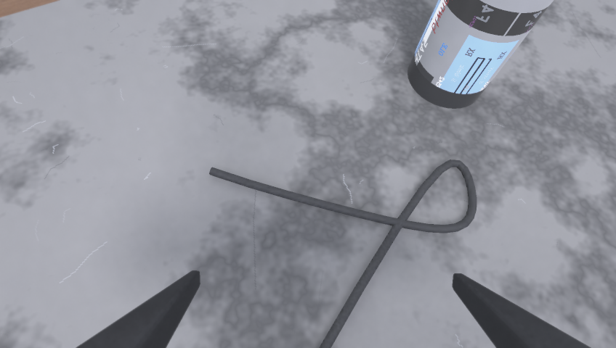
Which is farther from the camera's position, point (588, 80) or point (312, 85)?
point (588, 80)

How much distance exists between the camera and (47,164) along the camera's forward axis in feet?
0.655

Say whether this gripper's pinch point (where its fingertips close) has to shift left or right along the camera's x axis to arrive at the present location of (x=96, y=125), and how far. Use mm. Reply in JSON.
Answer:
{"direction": "left", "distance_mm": 133}

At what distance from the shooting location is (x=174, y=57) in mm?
246

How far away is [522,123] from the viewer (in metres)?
0.246

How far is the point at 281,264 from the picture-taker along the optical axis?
0.185 metres

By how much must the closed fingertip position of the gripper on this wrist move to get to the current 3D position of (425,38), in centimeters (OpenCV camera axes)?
(6.7, -12.6, 9.0)

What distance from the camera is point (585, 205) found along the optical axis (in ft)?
0.720

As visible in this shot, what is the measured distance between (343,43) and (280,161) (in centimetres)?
11.3

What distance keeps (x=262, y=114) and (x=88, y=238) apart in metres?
0.118

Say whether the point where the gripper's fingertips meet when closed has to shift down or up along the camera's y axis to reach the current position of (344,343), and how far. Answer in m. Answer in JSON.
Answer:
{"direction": "down", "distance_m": 0.039}

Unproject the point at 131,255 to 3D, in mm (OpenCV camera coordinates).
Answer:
(-88, 41, 180)

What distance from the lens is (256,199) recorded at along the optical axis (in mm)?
201

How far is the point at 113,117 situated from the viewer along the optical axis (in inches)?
8.58

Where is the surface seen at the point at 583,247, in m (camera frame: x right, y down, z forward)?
(0.157, 0.042, 0.206)

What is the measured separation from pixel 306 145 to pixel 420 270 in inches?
3.80

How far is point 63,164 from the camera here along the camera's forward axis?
0.200 m

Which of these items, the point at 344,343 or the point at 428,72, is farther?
the point at 428,72

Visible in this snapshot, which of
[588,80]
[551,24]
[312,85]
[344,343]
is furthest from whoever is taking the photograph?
[551,24]

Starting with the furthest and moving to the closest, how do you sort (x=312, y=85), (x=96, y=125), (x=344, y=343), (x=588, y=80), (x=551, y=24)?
1. (x=551, y=24)
2. (x=588, y=80)
3. (x=312, y=85)
4. (x=96, y=125)
5. (x=344, y=343)

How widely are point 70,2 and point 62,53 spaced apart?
5.1 cm

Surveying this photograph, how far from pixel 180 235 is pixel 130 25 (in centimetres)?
16.5

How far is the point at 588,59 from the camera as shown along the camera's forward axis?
28.5 cm

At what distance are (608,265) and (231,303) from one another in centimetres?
20.7

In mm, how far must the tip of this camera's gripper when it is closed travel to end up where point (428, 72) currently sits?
158

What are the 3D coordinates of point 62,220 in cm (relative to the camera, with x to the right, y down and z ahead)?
(-12.6, 2.4, 18.5)

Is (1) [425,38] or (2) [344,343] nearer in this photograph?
(2) [344,343]
